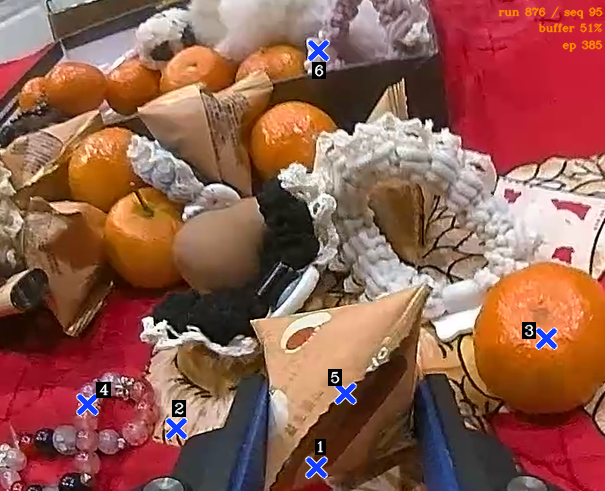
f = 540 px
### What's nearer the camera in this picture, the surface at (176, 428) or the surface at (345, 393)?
Looks like the surface at (345, 393).

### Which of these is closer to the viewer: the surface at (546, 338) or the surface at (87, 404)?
The surface at (546, 338) is nearer the lens.

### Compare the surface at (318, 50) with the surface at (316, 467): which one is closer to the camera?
The surface at (316, 467), by the look of it.

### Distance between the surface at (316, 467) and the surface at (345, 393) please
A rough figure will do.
2 centimeters or so.

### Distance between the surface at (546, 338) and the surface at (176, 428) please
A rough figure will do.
They're about 11 centimeters apart.

